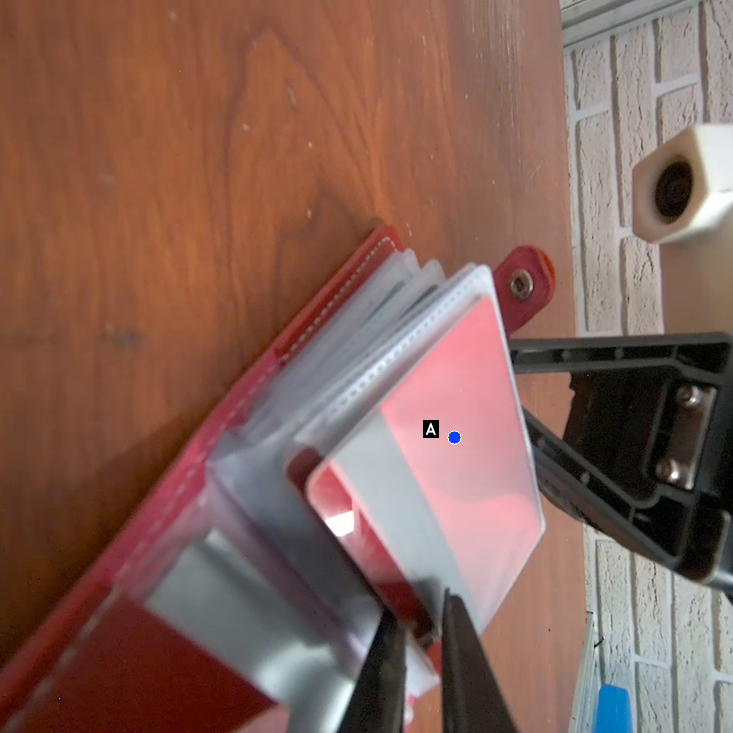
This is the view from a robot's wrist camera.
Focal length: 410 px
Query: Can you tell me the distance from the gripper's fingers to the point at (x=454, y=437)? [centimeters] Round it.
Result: 4 cm
